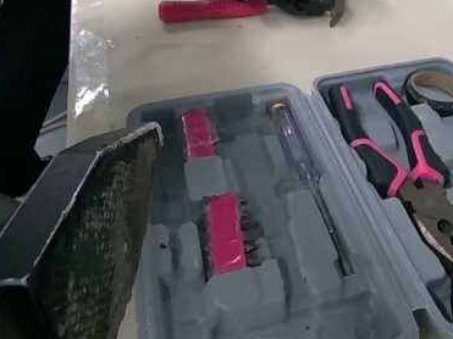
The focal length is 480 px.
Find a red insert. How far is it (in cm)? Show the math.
Location: (226, 239)
Edge pixels: (210, 235), (240, 232)
Apparent size = √((240 − 210)² + (235 − 232)²) = 30 px
Actual size ≈ 1.6 cm
Depth = focal length × actual size / apparent size = 480 × 1.6 / 30 = 25.6 cm
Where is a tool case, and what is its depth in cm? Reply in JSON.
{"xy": [283, 328], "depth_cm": 22.2}
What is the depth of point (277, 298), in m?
0.230
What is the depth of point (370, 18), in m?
0.458
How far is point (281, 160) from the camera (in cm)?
30.3
